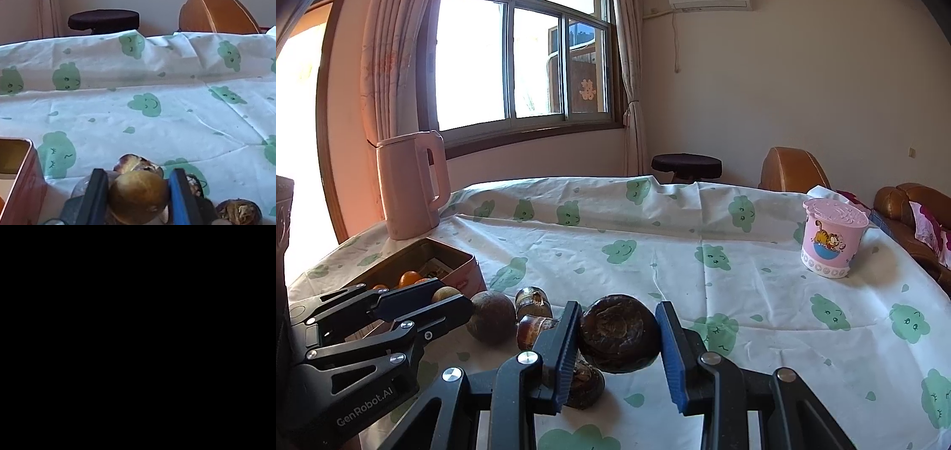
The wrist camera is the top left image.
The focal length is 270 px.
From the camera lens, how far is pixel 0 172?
22.5 centimetres

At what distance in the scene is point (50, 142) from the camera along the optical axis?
274 millimetres

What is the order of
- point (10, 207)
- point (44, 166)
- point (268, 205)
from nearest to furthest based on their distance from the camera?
point (10, 207), point (268, 205), point (44, 166)

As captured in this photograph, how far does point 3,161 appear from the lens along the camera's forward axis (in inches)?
8.50

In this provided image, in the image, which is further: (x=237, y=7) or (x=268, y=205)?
(x=237, y=7)

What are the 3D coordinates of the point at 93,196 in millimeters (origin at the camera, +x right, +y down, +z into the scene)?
(-17, 32, 97)

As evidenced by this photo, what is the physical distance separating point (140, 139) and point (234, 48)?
0.284 meters

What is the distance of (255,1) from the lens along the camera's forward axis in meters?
2.225

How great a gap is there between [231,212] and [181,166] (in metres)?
0.083

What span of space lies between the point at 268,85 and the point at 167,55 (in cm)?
18.7

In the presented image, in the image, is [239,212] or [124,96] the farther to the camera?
[124,96]

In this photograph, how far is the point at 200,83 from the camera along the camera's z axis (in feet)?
1.380

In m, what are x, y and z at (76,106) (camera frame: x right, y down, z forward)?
(-0.083, -0.008, 0.347)

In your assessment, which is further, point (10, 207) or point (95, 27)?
point (95, 27)

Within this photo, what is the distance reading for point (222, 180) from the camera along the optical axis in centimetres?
22.7

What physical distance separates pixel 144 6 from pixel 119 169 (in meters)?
2.401

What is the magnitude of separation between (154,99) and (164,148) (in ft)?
0.374

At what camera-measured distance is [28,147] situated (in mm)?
204

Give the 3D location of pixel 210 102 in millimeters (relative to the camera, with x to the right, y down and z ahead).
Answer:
(101, -13, 359)

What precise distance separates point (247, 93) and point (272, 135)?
0.401 ft

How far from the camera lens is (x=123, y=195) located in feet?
0.363

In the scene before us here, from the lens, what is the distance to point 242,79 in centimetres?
43.9

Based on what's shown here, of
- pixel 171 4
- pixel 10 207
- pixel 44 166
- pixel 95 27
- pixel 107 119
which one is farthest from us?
pixel 171 4
